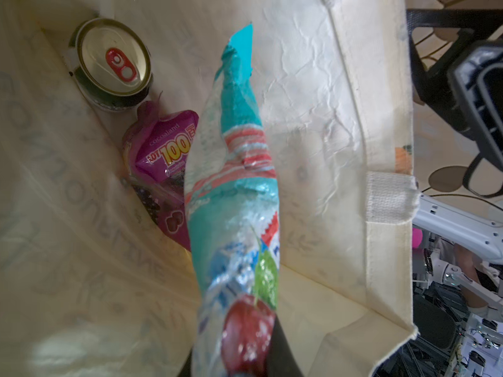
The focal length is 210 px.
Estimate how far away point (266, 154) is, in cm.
8.3
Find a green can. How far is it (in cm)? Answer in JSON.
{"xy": [108, 64], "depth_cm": 17.3}
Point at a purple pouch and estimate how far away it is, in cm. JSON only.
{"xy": [157, 140], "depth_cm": 19.2}
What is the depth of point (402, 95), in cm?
13.5
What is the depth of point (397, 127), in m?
0.144
